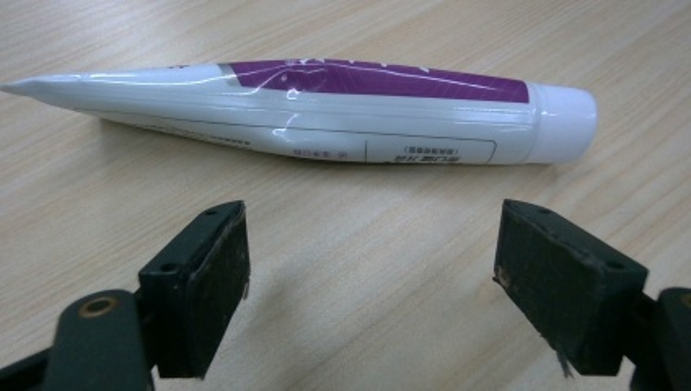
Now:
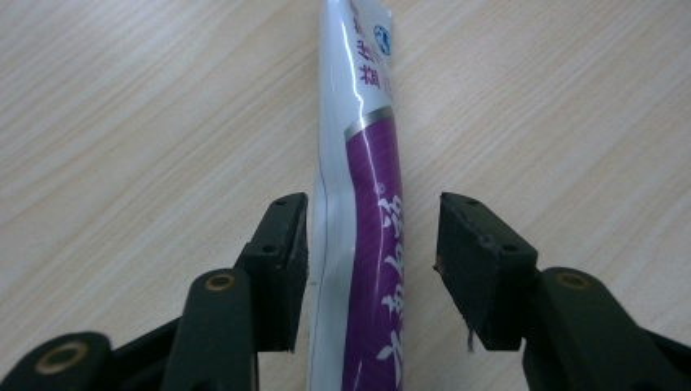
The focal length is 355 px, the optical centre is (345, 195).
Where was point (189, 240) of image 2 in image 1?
[79, 181]
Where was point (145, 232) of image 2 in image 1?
[36, 171]
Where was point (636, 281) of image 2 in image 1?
hidden
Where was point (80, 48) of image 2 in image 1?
[32, 21]
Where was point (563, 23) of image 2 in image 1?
[466, 33]
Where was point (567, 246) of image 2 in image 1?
[457, 208]
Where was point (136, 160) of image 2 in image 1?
[51, 109]
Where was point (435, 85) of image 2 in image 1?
hidden
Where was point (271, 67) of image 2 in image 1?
[203, 47]
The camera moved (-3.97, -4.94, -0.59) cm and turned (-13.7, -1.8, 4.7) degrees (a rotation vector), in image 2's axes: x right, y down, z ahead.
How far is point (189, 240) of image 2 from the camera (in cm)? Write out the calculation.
Same point in image 1: (79, 181)
Lens distortion: small
Without the rotation = (79, 181) rotated by (13.7, 1.8, -4.7) degrees = (84, 117)
Shift in y = 117 - 240 = -123 px
Pixels from centre = 117 - 195 = -78 px
Depth = (focal length * move down - pixels from centre * move ahead) / shift = (355 * (-4.94) - (-78) * (-0.59)) / (-123) = (-1753.7 - 46.02) / (-123) = -1799.72 / (-123) = 14.6 cm
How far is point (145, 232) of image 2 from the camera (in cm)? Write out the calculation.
Same point in image 1: (36, 171)
Lens distortion: small
Without the rotation = (36, 171) rotated by (13.7, 1.8, -4.7) degrees = (40, 110)
Shift in y = 110 - 232 = -122 px
Pixels from centre = 110 - 195 = -85 px
Depth = (focal length * move down - pixels from centre * move ahead) / shift = (355 * (-4.94) - (-85) * (-0.59)) / (-122) = (-1753.7 - 50.15) / (-122) = -1803.85 / (-122) = 14.8 cm
